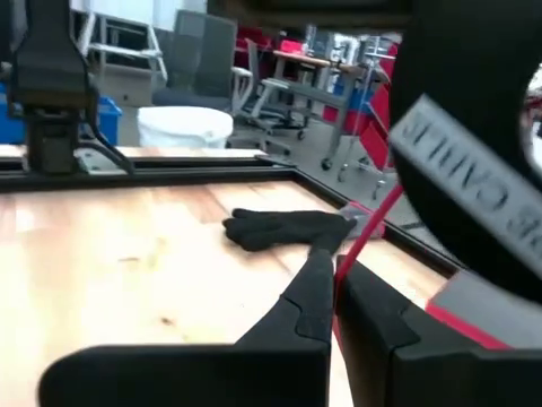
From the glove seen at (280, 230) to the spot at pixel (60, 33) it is 0.316 metres.
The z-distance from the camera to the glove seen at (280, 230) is 0.439 metres.
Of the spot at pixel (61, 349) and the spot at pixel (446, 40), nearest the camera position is the spot at pixel (446, 40).
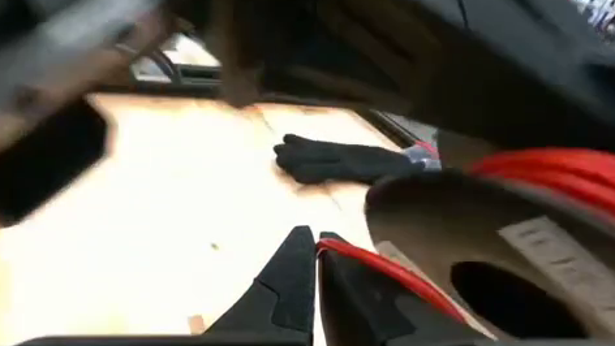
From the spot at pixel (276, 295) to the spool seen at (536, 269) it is 0.043 metres.
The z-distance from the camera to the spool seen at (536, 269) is 0.072 metres.
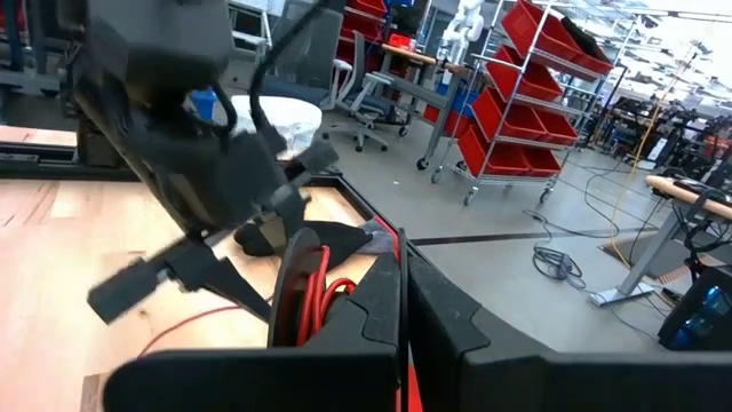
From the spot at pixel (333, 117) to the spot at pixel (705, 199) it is 3.054 metres.
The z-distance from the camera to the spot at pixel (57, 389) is 0.254 metres.
